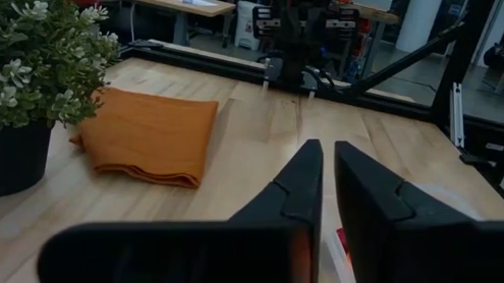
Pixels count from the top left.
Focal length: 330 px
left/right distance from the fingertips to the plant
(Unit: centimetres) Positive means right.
-20.6
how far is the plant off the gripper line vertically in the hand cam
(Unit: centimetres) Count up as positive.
0.7
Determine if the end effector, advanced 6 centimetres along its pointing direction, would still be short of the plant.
yes
